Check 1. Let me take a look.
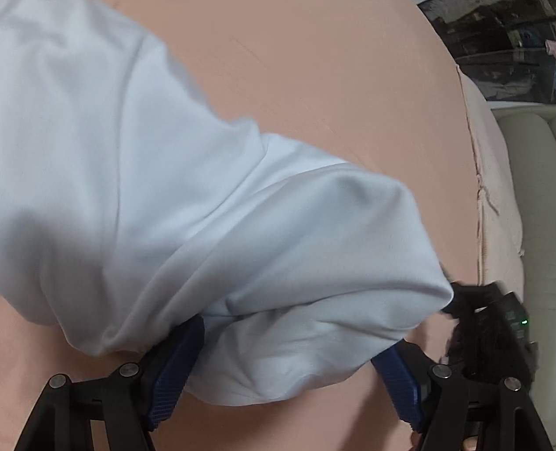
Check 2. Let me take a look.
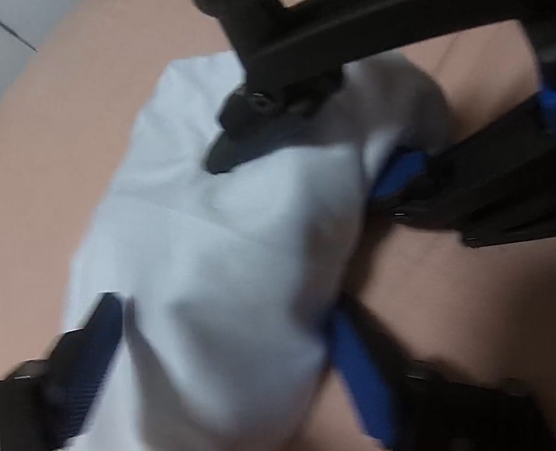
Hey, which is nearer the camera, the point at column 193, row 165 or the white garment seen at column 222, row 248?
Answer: the white garment seen at column 222, row 248
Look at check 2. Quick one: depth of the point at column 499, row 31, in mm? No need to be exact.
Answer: 130 millimetres
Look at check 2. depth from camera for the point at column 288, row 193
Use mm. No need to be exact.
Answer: 110 millimetres
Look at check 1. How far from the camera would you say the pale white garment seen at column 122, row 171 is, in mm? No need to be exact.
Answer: 103 millimetres
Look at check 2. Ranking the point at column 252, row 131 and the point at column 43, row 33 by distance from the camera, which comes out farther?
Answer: the point at column 43, row 33
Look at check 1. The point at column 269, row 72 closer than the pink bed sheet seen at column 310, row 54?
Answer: yes
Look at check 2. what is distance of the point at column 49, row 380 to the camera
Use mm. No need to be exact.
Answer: 68 millimetres
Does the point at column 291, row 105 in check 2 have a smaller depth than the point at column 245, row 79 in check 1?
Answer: yes
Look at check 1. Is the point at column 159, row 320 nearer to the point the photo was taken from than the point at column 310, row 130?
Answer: yes
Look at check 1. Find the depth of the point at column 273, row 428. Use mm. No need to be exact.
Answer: 166 millimetres
